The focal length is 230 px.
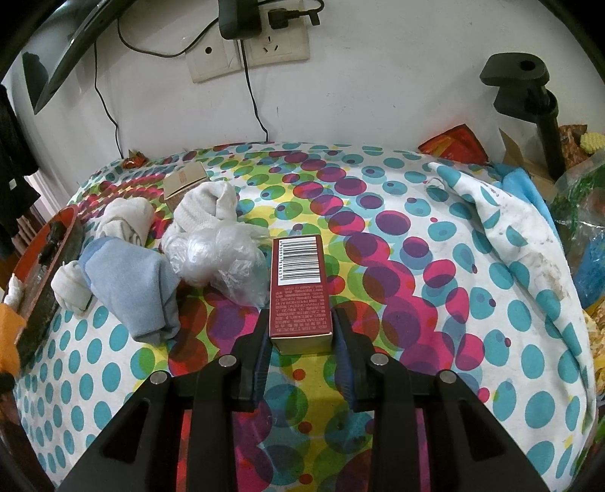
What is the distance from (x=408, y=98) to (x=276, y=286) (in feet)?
0.824

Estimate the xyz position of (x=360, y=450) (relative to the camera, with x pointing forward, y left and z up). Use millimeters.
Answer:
(83, -29, -97)

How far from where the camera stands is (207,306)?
0.489ft

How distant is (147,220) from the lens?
200 millimetres

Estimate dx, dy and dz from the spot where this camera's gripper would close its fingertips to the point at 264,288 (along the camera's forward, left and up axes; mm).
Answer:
(15, 24, 17)

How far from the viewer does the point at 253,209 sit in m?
0.210

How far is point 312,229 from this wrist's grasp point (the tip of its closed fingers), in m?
0.079

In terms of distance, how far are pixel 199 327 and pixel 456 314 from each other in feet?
0.540

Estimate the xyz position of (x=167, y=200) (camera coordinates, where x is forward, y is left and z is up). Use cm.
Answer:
(17.9, 11.9, 5.0)

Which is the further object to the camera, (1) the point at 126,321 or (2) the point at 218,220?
(2) the point at 218,220

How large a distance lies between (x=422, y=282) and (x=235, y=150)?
0.973ft

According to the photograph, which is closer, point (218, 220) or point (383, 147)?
point (218, 220)

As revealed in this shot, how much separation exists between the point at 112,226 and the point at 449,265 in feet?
0.914

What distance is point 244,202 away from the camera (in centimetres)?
22.0

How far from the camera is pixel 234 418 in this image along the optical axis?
4.00 inches

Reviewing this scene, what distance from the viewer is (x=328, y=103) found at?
238mm

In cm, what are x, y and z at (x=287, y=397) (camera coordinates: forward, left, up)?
(10.7, 0.8, -7.5)

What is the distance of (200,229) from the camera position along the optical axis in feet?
0.477

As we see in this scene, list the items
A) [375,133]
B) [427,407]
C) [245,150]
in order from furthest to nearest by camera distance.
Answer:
[245,150] > [375,133] > [427,407]

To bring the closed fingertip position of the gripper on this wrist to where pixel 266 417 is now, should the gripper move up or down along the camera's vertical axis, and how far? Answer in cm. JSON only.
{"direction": "down", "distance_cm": 4.9}

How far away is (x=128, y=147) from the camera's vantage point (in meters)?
0.388

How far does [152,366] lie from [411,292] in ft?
0.586

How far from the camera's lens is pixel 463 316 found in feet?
0.381

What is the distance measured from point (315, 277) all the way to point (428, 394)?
79mm

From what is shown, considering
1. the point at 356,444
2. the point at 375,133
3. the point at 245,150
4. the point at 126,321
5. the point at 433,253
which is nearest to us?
the point at 356,444

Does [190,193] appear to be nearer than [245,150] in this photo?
Yes

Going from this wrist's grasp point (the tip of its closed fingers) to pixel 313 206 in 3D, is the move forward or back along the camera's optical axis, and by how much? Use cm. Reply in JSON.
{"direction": "forward", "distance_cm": 7.1}
